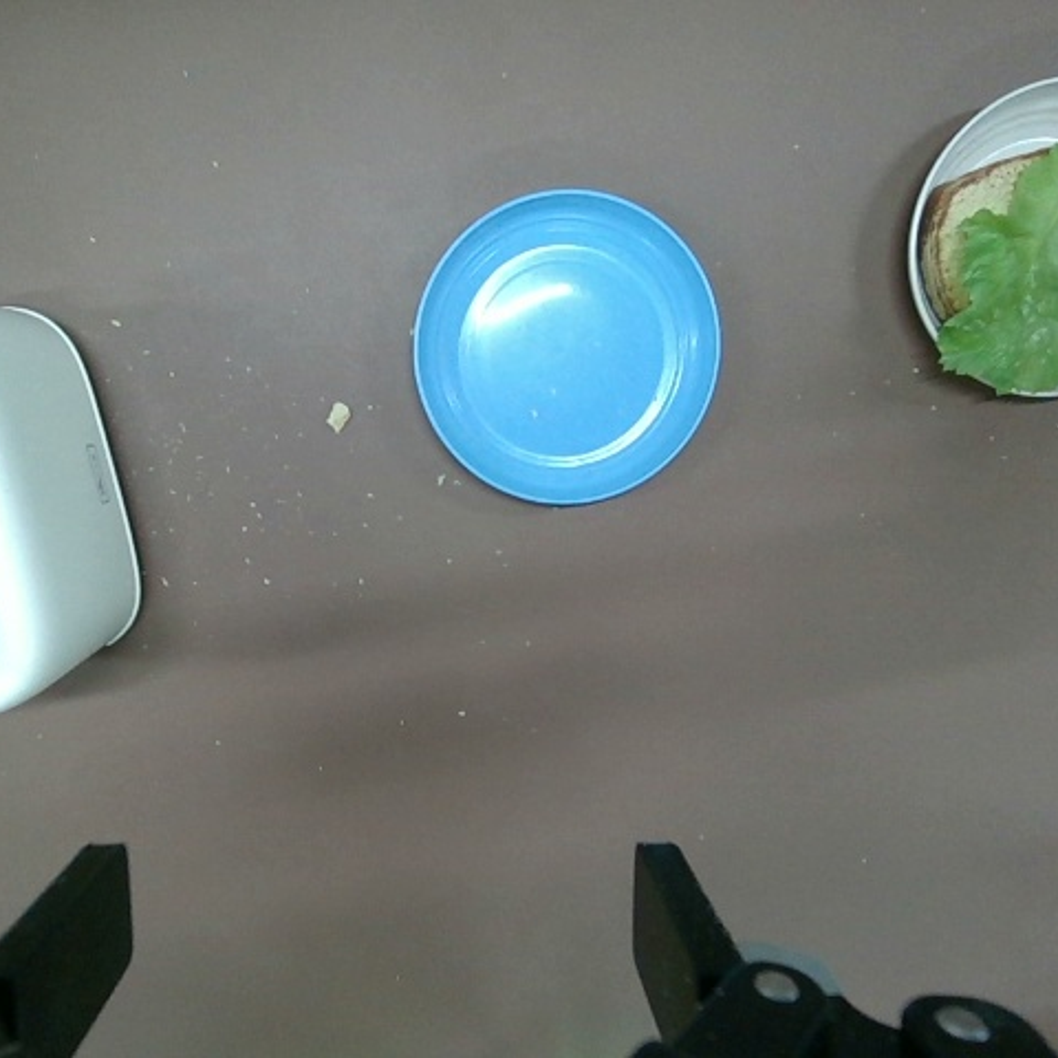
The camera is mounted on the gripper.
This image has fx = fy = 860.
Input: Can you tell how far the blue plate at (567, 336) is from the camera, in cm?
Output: 56.2 cm.
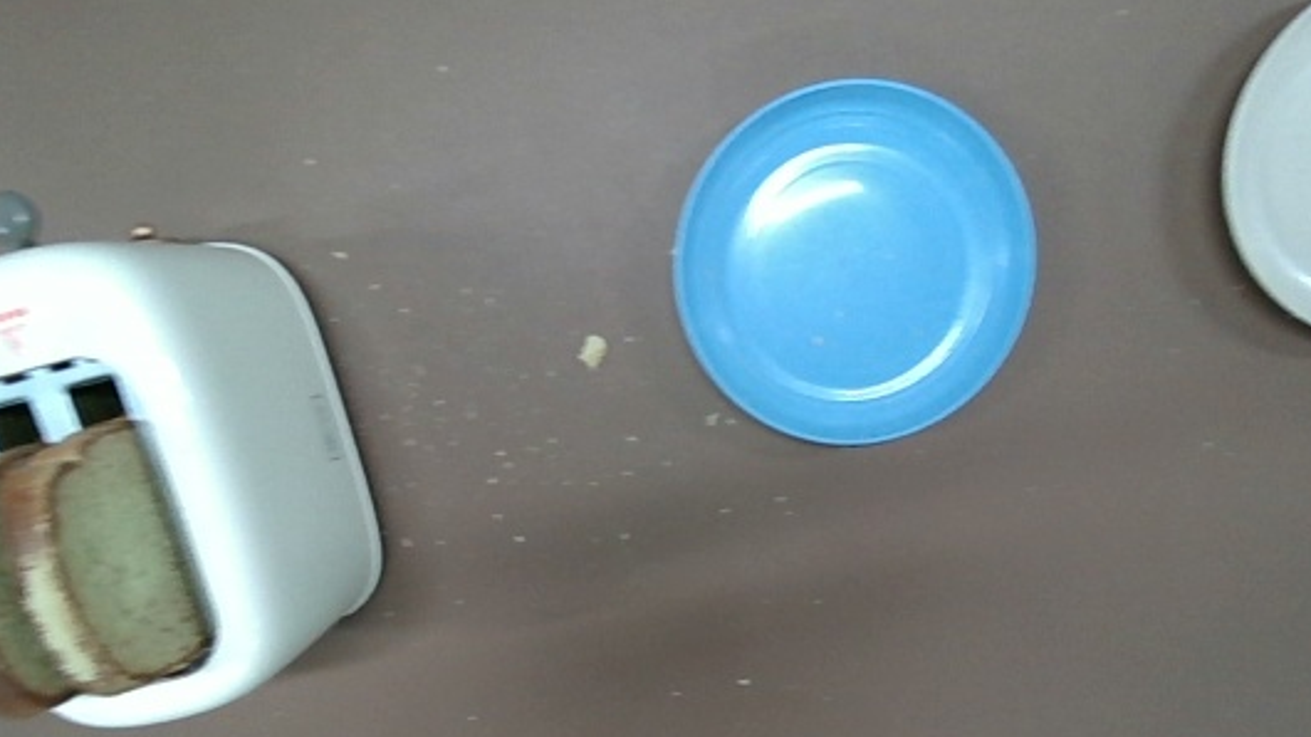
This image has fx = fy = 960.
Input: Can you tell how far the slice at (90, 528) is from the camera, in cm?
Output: 38.2 cm.
